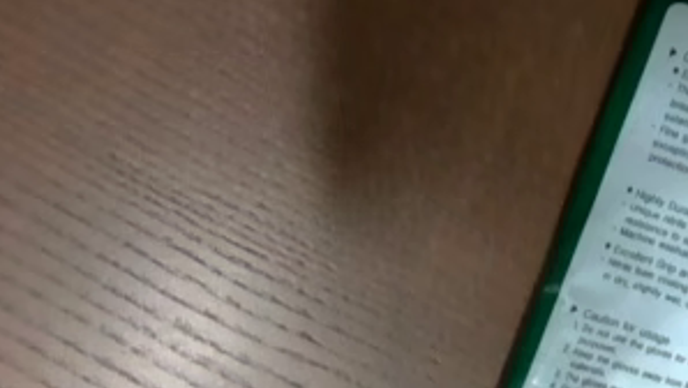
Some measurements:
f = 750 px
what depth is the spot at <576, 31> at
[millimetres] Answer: approximately 189mm
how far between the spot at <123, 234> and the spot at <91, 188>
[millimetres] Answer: approximately 14mm
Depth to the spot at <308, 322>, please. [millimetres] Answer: approximately 202mm
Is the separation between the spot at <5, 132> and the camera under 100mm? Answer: no
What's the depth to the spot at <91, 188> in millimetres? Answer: approximately 200mm
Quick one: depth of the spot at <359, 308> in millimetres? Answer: approximately 201mm
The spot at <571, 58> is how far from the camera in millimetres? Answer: approximately 190mm
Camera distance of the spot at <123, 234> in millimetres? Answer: approximately 201mm
